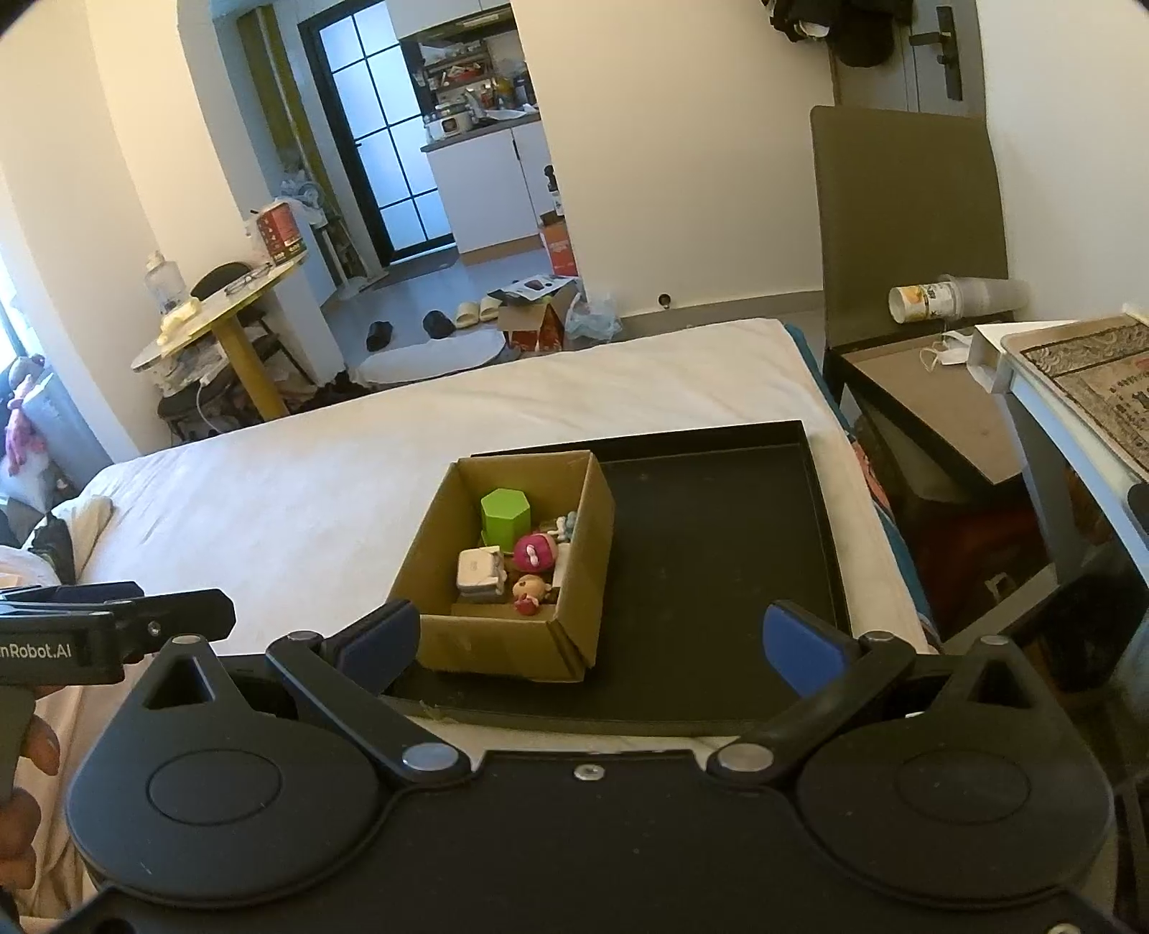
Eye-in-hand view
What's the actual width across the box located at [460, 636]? 18.3 cm
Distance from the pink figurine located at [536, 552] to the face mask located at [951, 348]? 71.3 cm
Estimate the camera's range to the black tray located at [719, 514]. 56.0 cm
